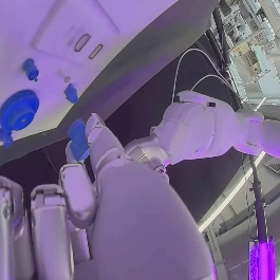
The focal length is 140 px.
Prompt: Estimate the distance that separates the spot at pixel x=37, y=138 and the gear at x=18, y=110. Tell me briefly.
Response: Roughly 8.0in in a straight line.

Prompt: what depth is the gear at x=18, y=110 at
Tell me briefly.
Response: About 5.7in from the camera.

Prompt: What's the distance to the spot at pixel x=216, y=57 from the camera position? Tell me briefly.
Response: It's about 26.7in away.

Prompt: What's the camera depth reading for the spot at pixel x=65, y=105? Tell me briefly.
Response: The spot at pixel x=65, y=105 sits about 11.3in away.

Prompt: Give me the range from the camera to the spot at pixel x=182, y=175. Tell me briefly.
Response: Looks like 45.6in.

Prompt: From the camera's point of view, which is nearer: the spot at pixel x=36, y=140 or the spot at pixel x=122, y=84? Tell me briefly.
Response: The spot at pixel x=36, y=140 sits closer.

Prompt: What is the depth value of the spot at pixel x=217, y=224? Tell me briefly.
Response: It's roughly 114.6in from the lens.

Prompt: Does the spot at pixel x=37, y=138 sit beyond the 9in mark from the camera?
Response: yes

